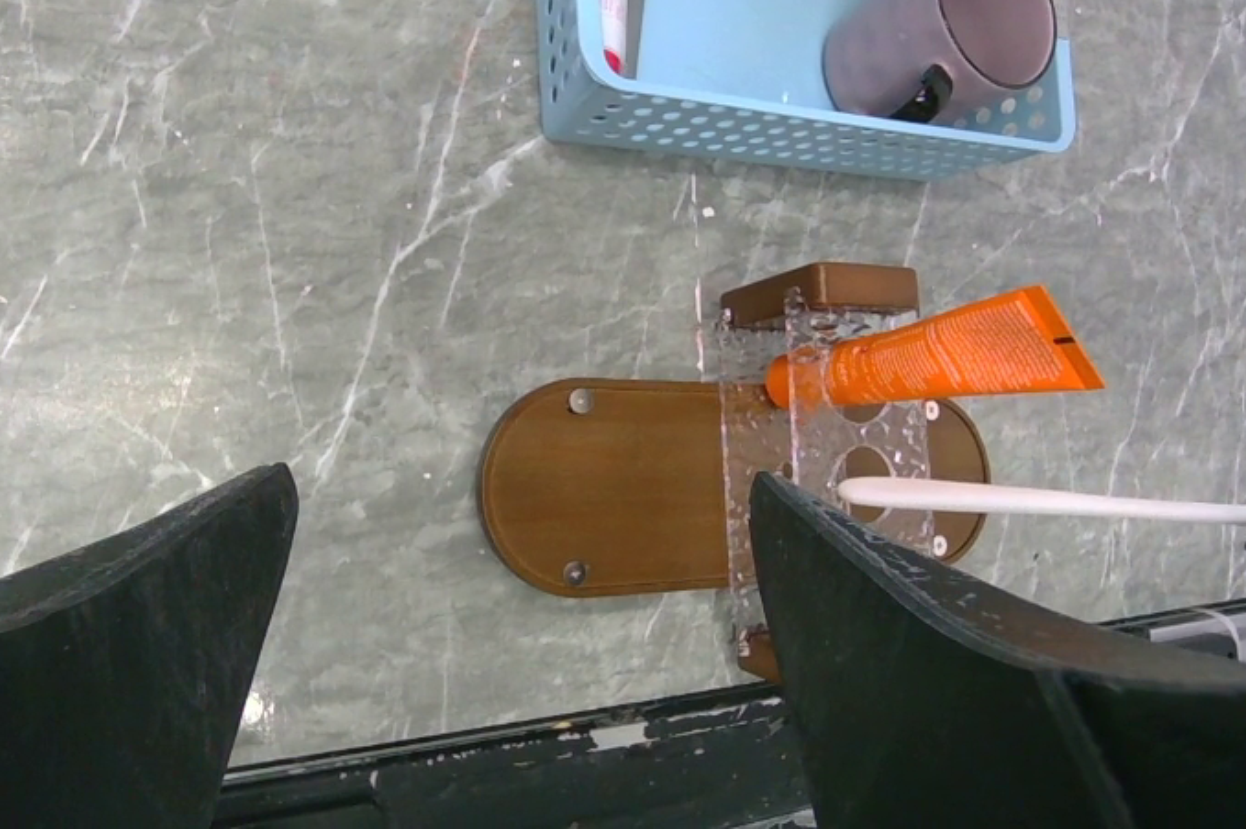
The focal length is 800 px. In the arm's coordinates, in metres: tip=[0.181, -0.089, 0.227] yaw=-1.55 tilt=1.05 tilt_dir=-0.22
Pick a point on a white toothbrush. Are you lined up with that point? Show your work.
White toothbrush: at (912, 494)
Spot straight below the gripper: (341, 483)
Error right in the image ≈ 0.217 m
Error up in the image ≈ -0.001 m
Image right, in the arm's axes = (cos(yaw), sin(yaw)) = (cos(-1.55), sin(-1.55)) = (0.021, -1.000)
Image up, in the arm's axes = (-sin(yaw), cos(yaw)) = (1.000, 0.021)
Move = error right · image right + error up · image up = 0.217 · (0.021, -1.000) + (-0.001) · (1.000, 0.021) = (0.004, -0.217) m
New position = tip + move = (0.181, -0.089) + (0.004, -0.217) = (0.185, -0.306) m
Length of the move = √(0.004² + (-0.217)²) = 0.217 m
Lined up (within 0.02 m)? 0.217 ≥ 0.02, so no
